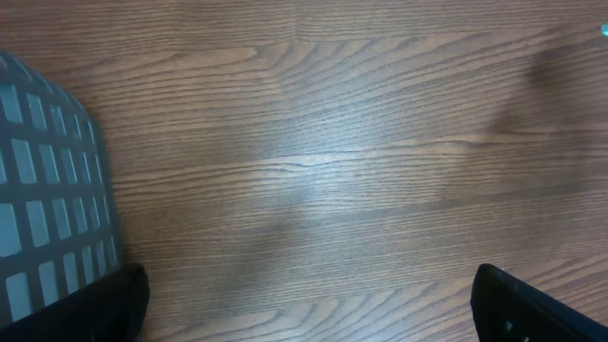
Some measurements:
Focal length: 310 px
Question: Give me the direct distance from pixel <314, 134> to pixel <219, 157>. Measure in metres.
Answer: about 0.105 meters

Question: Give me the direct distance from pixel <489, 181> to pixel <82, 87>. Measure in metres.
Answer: about 0.460 meters

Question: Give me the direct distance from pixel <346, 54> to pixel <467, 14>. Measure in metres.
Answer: about 0.159 meters

